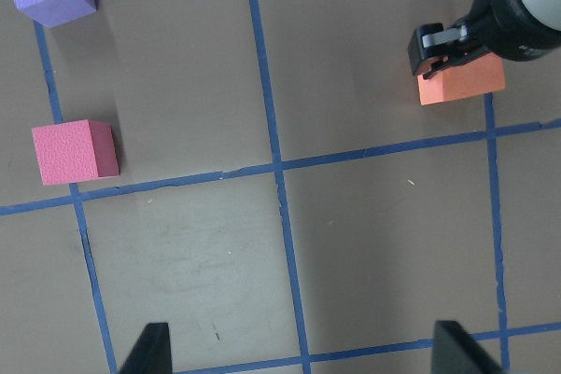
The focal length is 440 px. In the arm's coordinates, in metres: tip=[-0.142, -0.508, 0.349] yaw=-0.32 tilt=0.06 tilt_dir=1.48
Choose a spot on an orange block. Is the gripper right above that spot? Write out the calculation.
Orange block: pixel (481, 76)
Going straight down, the gripper lands at: (291, 211)
Offset right in the image ≈ 0.184 m
Offset up in the image ≈ 0.136 m
Image right, in the arm's axes = (cos(yaw), sin(yaw)) = (cos(-0.32), sin(-0.32)) = (0.949, -0.315)
Image up, in the arm's axes = (-sin(yaw), cos(yaw)) = (0.315, 0.949)
Move = offset right × image right + offset up × image up = 0.184 × (0.949, -0.315) + 0.136 × (0.315, 0.949) = (0.217, 0.071) m
Target = tip + move = (-0.142, -0.508) + (0.217, 0.071) = (0.075, -0.437) m
Length of the move = √(0.217² + 0.071²) = 0.228 m
Lined up (within 0.02 m)? 0.228 ≥ 0.02, so no
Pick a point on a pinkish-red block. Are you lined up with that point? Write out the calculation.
Pinkish-red block: pixel (77, 149)
Going straight down, the gripper lands at: (291, 211)
Offset right in the image ≈ -0.219 m
Offset up in the image ≈ 0.074 m
Image right, in the arm's axes = (cos(yaw), sin(yaw)) = (cos(-0.32), sin(-0.32)) = (0.949, -0.315)
Image up, in the arm's axes = (-sin(yaw), cos(yaw)) = (0.315, 0.949)
Move = offset right × image right + offset up × image up = -0.219 × (0.949, -0.315) + 0.074 × (0.315, 0.949) = (-0.185, 0.139) m
Target = tip + move = (-0.142, -0.508) + (-0.185, 0.139) = (-0.327, -0.369) m
Length of the move = √((-0.185)² + 0.139²) = 0.231 m
Lined up (within 0.02 m)? 0.231 ≥ 0.02, so no
